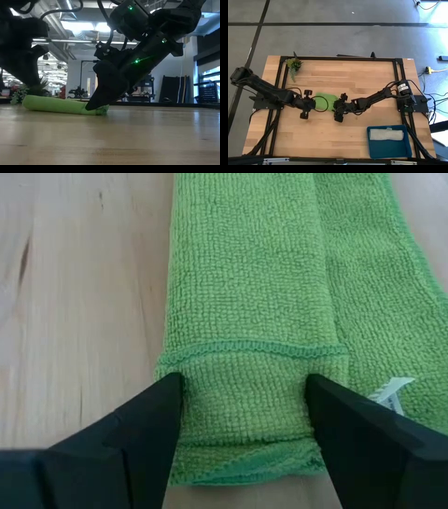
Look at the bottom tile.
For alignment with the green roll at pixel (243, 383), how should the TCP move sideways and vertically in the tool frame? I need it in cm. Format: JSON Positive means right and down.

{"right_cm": -0.2, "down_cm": -0.4}

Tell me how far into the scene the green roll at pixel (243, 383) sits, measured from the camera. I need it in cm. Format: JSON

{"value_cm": 10.6}

